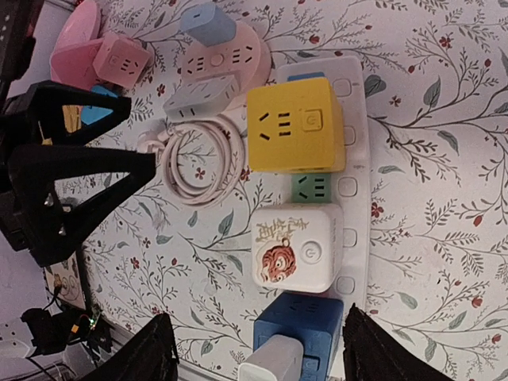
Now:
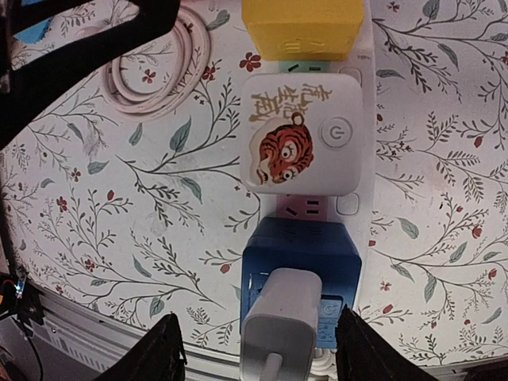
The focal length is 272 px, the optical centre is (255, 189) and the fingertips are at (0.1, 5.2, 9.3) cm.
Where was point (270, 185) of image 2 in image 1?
[269, 283]
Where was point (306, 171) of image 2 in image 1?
[291, 277]
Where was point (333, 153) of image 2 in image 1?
[308, 266]
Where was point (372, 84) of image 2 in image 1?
[367, 189]
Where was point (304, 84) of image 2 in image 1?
[290, 217]
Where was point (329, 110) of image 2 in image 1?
[306, 236]
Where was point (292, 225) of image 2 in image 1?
[298, 302]
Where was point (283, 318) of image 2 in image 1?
[259, 369]
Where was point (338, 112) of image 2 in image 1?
[312, 237]
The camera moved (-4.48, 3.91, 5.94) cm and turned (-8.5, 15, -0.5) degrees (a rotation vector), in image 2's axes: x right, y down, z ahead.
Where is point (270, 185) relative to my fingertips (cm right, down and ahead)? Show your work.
Match in image 1: (269, 283)
Lens distortion: small
Corrected for the turn = (269, 283) rotated by (8.5, -15, 0.5) degrees = (197, 241)
Shift in x = 197 − 270 = -73 px
Pixels from centre = 197 − 255 = -58 px
Depth = (focal length × move right − pixels from centre × move ahead) ÷ shift = (272 × (-4.48) − (-58) × 5.94) ÷ (-73) = (-1218.56 − (-344.52)) ÷ (-73) = -874.04 ÷ (-73) = 12.0 cm
Right of the camera = (x − centre x) × depth ÷ focal length = (270 − 255) × 12.0 ÷ 272 = 0.7 cm
Down from the camera = (y − centre y) × depth ÷ focal length = (185 − 189) × 12.0 ÷ 272 = -0.2 cm
From the fingertips = (right, down, depth) − fingertips = (0.7, -0.2, 12.0) − (0.1, 5.2, 9.3) = (0.6, -5.4, 2.7) cm
Between the fingers? no
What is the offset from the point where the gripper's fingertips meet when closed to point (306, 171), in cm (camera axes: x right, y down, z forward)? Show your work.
Match in image 1: (291, 277)
Lens distortion: small
Corrected for the turn = (291, 277) rotated by (8.5, -15, 0.5) degrees = (219, 234)
Shift in x = 219 − 306 = -87 px
Pixels from centre = 219 − 255 = -36 px
Depth = (focal length × move right − pixels from centre × move ahead) ÷ shift = (272 × (-4.48) − (-36) × 5.94) ÷ (-87) = (-1218.56 − (-213.84)) ÷ (-87) = -1004.72 ÷ (-87) = 11.5 cm
Right of the camera = (x − centre x) × depth ÷ focal length = (306 − 255) × 11.5 ÷ 272 = 2.2 cm
Down from the camera = (y − centre y) × depth ÷ focal length = (171 − 189) × 11.5 ÷ 272 = -0.8 cm
From the fingertips = (right, down, depth) − fingertips = (2.2, -0.8, 11.5) − (0.1, 5.2, 9.3) = (2.1, -6.0, 2.2) cm
Between the fingers? no
